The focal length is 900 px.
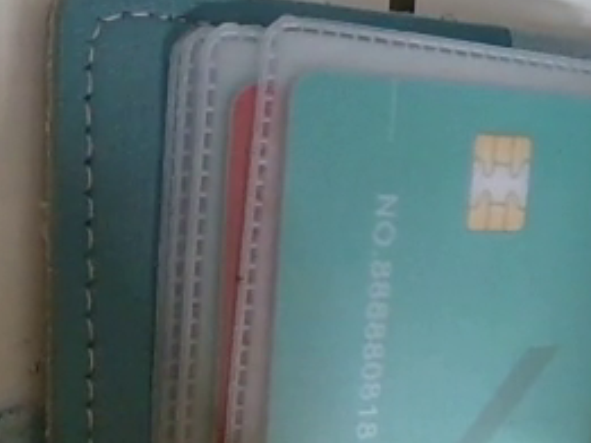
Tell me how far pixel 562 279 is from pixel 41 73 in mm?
65

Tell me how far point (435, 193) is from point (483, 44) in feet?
0.080

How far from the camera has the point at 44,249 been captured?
0.087 meters

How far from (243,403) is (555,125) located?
49 mm

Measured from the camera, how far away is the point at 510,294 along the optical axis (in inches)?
4.14

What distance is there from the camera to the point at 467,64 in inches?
3.91

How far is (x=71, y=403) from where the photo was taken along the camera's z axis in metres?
0.084

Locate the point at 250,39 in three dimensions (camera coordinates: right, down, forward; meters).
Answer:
(-0.004, -0.018, 0.087)

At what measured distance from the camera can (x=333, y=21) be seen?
3.62 inches

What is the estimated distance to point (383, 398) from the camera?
0.322 ft

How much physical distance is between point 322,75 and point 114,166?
0.023 m

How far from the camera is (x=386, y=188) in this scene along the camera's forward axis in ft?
0.312

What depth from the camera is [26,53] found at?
0.276 feet

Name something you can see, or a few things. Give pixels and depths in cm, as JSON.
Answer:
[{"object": "red card", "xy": [238, 200], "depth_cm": 8.8}, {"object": "teal credit card", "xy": [444, 344], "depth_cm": 10.1}]

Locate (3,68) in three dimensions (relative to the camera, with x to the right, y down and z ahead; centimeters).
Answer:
(-2.7, -1.4, 8.3)
